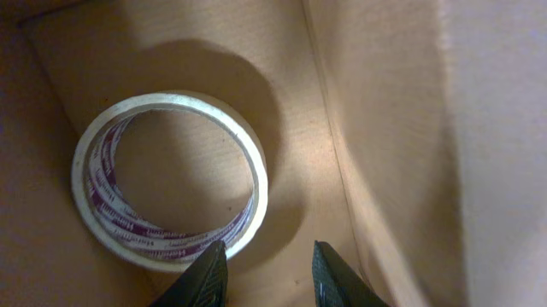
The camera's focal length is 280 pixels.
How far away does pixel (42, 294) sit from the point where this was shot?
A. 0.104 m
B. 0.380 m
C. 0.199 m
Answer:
A.
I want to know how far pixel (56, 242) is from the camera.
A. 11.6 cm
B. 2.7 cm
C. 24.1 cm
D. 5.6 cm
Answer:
A.
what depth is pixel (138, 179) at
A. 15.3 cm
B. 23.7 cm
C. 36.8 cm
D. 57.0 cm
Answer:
A.
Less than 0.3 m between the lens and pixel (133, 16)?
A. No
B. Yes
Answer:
B.
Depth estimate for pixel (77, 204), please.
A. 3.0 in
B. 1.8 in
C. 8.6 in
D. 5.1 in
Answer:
D.
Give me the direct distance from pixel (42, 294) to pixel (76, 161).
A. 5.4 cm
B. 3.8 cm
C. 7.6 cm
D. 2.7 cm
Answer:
A.
